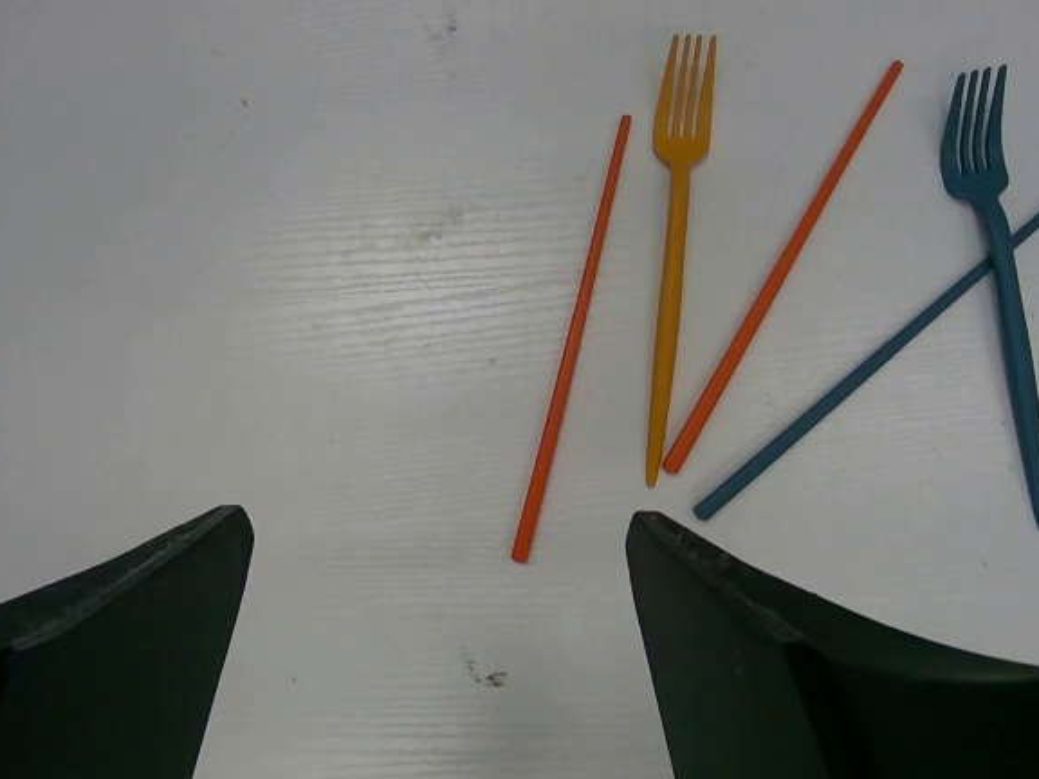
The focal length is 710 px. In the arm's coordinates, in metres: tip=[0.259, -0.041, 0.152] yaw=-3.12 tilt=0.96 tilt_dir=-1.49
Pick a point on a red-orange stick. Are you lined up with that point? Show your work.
Red-orange stick: pixel (525, 536)
Spot straight below the gripper: (478, 511)
Offset right in the image: about 0.019 m
Offset up in the image: about -0.009 m
Image right, in the arm's axes = (cos(yaw), sin(yaw)) = (cos(-3.12), sin(-3.12)) = (-1.000, -0.022)
Image up, in the arm's axes = (-sin(yaw), cos(yaw)) = (0.022, -1.000)
Move = offset right * image right + offset up * image up = 0.019 * (-1.000, -0.022) + (-0.009) * (0.022, -1.000) = (-0.019, 0.009) m
New position = tip + move = (0.259, -0.041) + (-0.019, 0.009) = (0.240, -0.032) m
Length of the move = sqrt((-0.019)^2 + 0.009^2) = 0.021 m
Lined up (within 0.02 m)? 0.021 >= 0.02, so no
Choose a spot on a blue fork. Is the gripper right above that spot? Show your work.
Blue fork: pixel (973, 170)
Spot straight below the gripper: (478, 511)
Offset right in the image: about 0.194 m
Offset up in the image: about 0.135 m
Image right, in the arm's axes = (cos(yaw), sin(yaw)) = (cos(-3.12), sin(-3.12)) = (-1.000, -0.022)
Image up, in the arm's axes = (-sin(yaw), cos(yaw)) = (0.022, -1.000)
Move = offset right * image right + offset up * image up = 0.194 * (-1.000, -0.022) + 0.135 * (0.022, -1.000) = (-0.191, -0.139) m
New position = tip + move = (0.259, -0.041) + (-0.191, -0.139) = (0.068, -0.180) m
Length of the move = sqrt((-0.191)^2 + (-0.139)^2) = 0.236 m
Lined up (within 0.02 m)? 0.236 >= 0.02, so no
